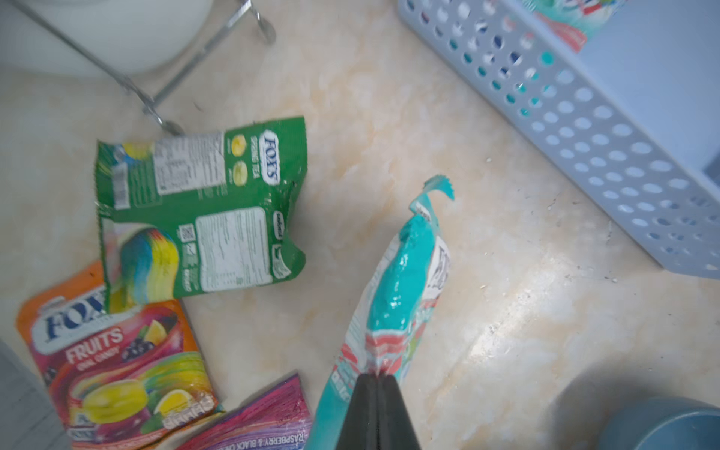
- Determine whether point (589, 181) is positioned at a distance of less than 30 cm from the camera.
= Yes
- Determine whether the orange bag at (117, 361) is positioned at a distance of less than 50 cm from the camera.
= Yes
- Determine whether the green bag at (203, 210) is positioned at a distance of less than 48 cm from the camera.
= Yes
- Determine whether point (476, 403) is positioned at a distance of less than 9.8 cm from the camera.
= No
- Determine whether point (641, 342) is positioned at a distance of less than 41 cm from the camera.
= Yes
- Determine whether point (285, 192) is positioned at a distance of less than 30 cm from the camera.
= Yes
